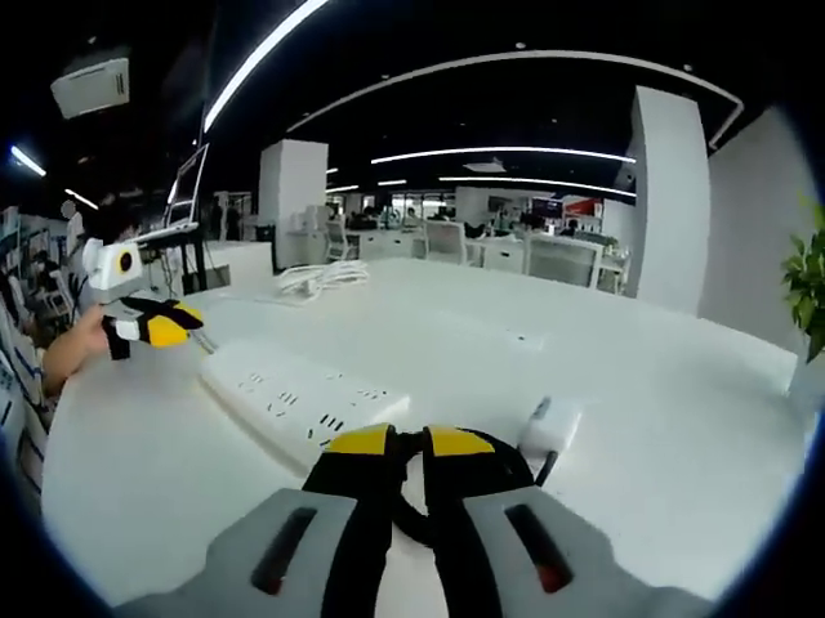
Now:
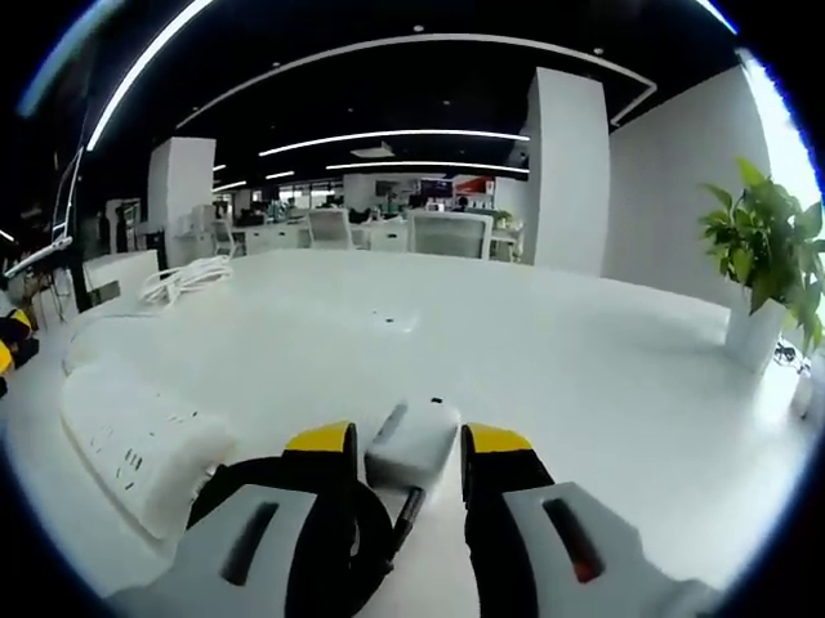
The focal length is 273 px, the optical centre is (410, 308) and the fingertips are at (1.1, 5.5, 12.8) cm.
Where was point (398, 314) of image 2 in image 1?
[528, 334]
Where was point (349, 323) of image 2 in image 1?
[489, 337]
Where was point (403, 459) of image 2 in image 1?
[550, 432]
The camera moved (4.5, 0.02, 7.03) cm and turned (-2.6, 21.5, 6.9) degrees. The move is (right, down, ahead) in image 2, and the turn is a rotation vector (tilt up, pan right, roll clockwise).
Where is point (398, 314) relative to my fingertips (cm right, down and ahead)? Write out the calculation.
In image 1: (528, 334)
Lens distortion: too large to triangulate
Depth by eye ≈ 37.3 cm
Right of the camera ≈ -1.5 cm
Down from the camera ≈ 0.9 cm
Offset = (right, down, depth) − fingertips = (-1.5, 0.9, 37.3) − (1.1, 5.5, 12.8) = (-2.6, -4.6, 24.5) cm
If I closed now, would that point be between the fingertips? no
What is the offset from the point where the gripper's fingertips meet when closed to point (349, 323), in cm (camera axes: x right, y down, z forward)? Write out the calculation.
In image 1: (489, 337)
Lens distortion: too large to triangulate
Depth by eye ≈ 33.6 cm
Right of the camera ≈ -7.6 cm
Down from the camera ≈ 2.0 cm
Offset = (right, down, depth) − fingertips = (-7.6, 2.0, 33.6) − (1.1, 5.5, 12.8) = (-8.7, -3.5, 20.8) cm
If I closed now, would that point be between the fingertips? no
